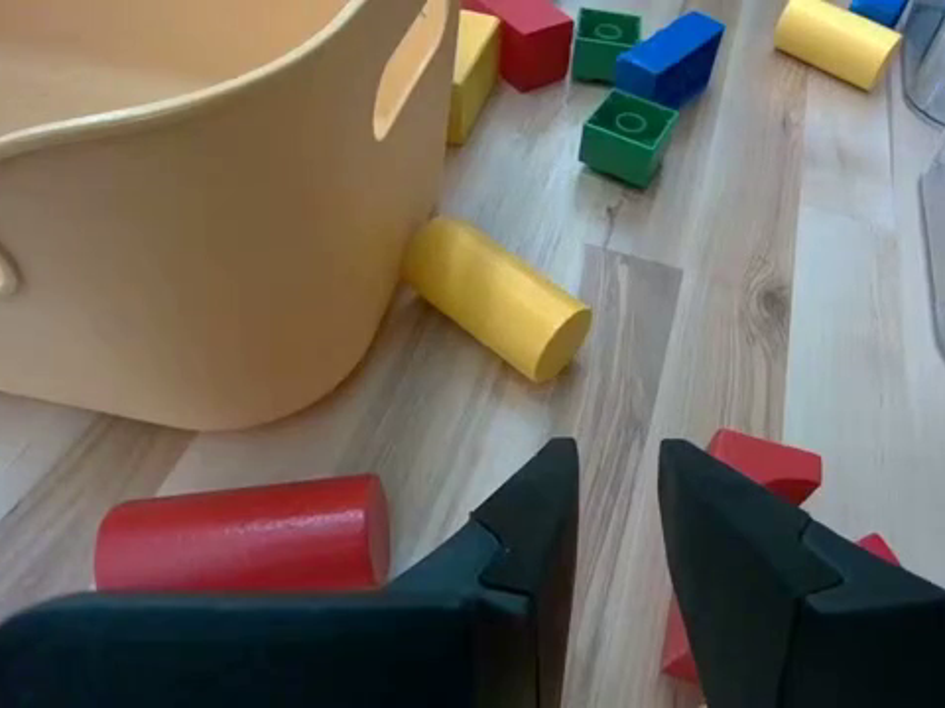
> If the red cylinder at (237, 535) were moved to the other side of the yellow cylinder at (497, 297), which way would it travel in the picture, left or right?
A. right
B. left
A
> With a barrier placed midway between the red cylinder at (237, 535) and the yellow cylinder at (497, 297), which side of it in the image, left or right, would the arm reach to grab the red cylinder at (237, 535)?
A. right
B. left
B
> Cropping in from just one edge, from which edge, top or bottom, would the yellow cylinder at (497, 297) survive longer than the red cylinder at (237, 535)?
A. top
B. bottom
B
> After rotating the image 180 degrees, would the red cylinder at (237, 535) be shown higher than the yellow cylinder at (497, 297)?
A. no
B. yes
B
